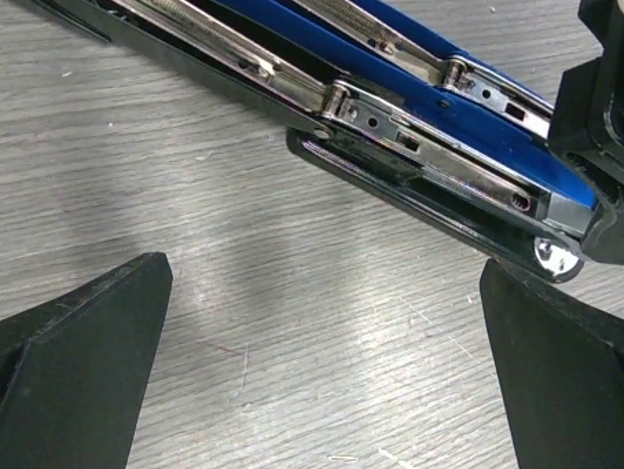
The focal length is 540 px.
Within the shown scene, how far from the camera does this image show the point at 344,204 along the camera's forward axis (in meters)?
0.220

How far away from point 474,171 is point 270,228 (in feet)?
0.273

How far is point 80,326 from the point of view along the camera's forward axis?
0.328 feet

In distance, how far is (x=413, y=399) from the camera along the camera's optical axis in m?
0.228

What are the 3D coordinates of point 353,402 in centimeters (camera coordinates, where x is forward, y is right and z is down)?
(21.8, 1.7, 6.7)

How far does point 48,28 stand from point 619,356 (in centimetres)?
19.5

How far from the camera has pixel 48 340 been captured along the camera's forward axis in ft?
0.293

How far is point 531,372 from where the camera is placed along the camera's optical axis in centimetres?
11.2

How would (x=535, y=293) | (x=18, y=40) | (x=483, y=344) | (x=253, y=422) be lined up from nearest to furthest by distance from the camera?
(x=535, y=293), (x=18, y=40), (x=253, y=422), (x=483, y=344)

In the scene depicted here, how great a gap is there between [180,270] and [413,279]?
96mm

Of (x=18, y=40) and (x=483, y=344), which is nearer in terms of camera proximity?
(x=18, y=40)

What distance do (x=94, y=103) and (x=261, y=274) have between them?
86 mm

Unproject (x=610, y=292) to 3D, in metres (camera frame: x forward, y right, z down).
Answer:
(0.267, 0.151, 0.029)

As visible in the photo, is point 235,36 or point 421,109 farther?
point 421,109

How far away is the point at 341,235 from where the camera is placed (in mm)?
219

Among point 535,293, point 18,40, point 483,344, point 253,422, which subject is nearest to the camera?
point 535,293

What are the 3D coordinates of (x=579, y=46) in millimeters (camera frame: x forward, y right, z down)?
(266, 138, -97)

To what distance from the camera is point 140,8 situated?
18.3 centimetres

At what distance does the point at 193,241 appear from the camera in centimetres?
19.9

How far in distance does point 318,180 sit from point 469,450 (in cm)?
13.5

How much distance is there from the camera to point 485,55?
246mm

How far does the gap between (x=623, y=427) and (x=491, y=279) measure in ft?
0.212

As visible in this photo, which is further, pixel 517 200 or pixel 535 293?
pixel 517 200
